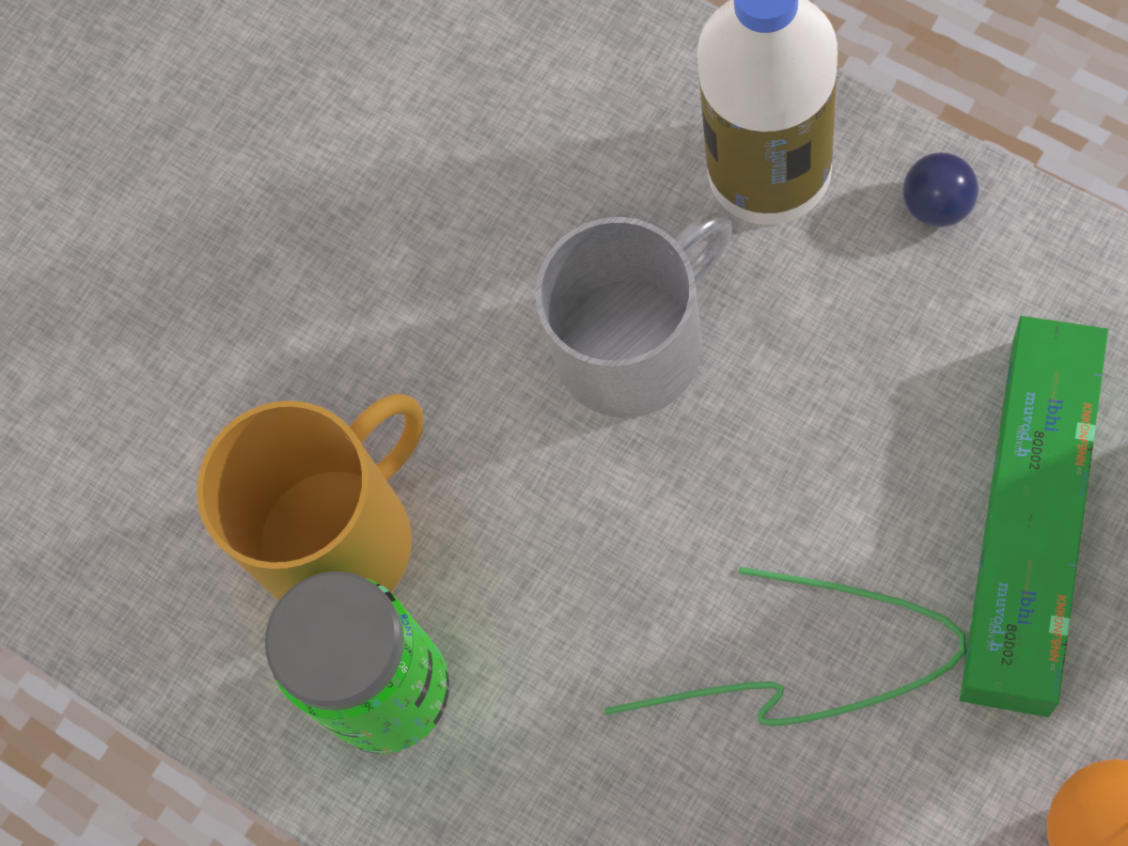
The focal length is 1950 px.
Q: How far does the camera sit from the bottle located at (768, 106)? Round it.
A: around 37 inches
Q: Could you estimate how far the mug located at (308, 493) is from the camera? Round it.
A: around 41 inches
Q: am i right that the surface at (317, 472) is further from camera than the surface at (995, 67)
A: no
Q: Check if the surface at (134, 430) is closer to camera than the surface at (1112, 815).
A: no
